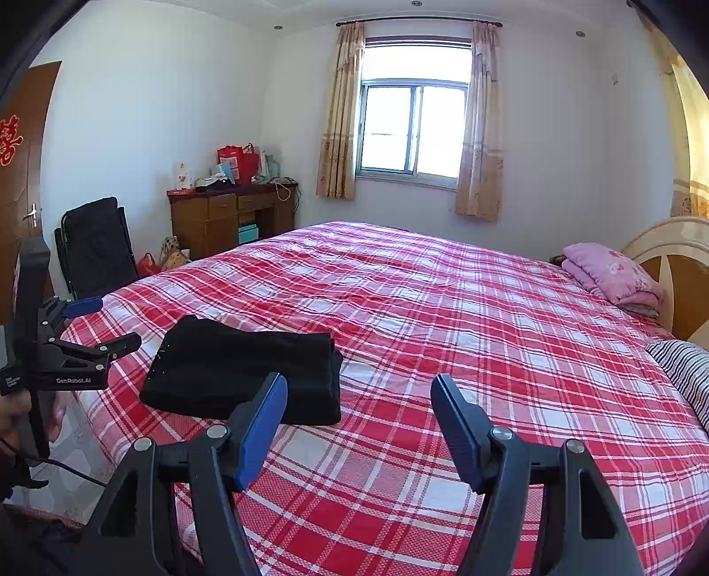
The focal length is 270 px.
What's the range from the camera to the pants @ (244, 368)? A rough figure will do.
1 foot.
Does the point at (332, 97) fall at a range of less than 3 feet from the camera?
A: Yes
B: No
B: No
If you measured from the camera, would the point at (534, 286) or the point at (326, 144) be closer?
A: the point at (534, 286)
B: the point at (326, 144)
A: the point at (534, 286)
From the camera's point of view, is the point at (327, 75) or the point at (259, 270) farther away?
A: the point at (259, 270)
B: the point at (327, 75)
B: the point at (327, 75)
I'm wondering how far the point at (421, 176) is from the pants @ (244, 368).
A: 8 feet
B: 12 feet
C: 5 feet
A: 8 feet
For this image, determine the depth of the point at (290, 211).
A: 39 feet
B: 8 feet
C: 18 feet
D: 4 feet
B: 8 feet
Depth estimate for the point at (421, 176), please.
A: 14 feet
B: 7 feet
B: 7 feet
